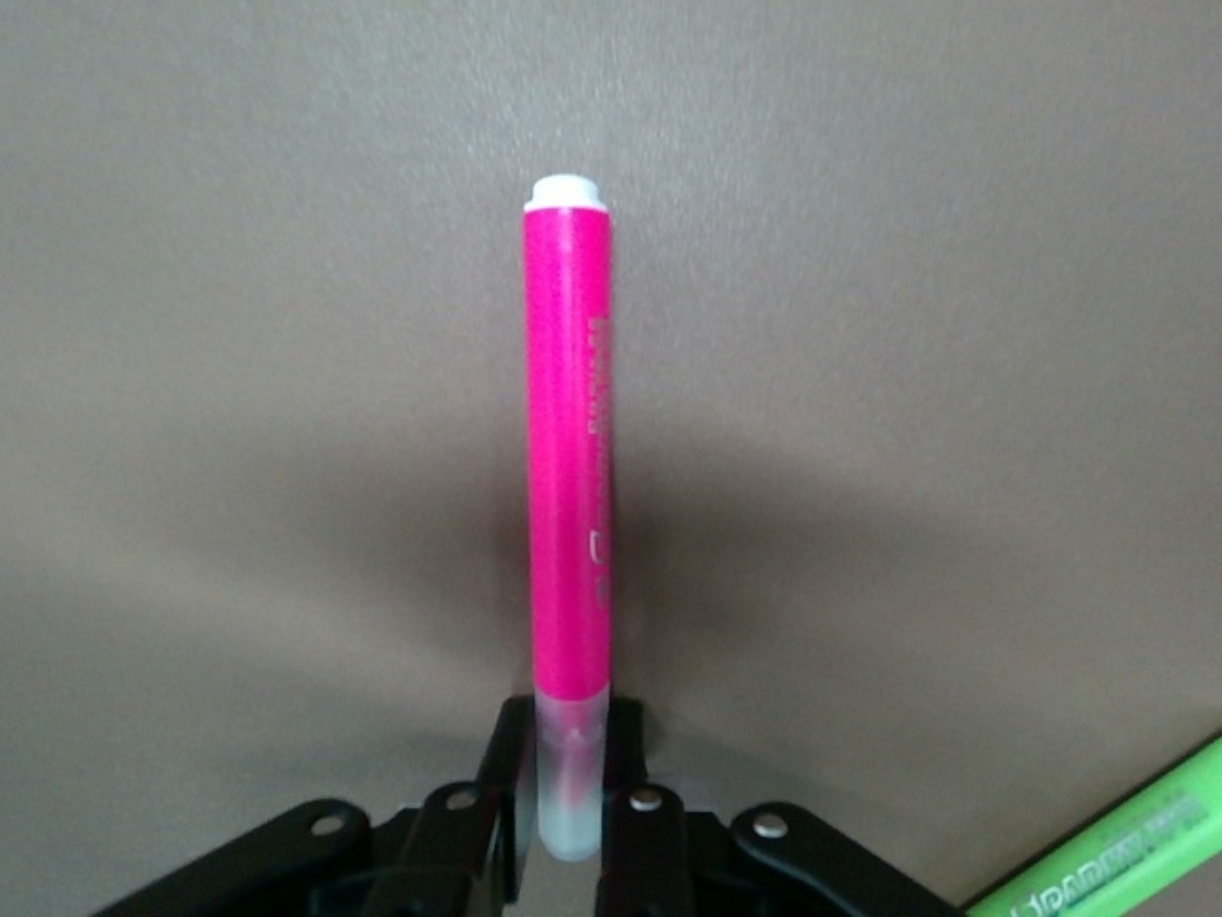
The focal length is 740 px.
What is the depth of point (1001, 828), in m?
0.163
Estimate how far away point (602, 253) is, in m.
0.124
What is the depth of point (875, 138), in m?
0.131
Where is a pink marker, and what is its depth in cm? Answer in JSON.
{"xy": [568, 440], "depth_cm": 12.8}
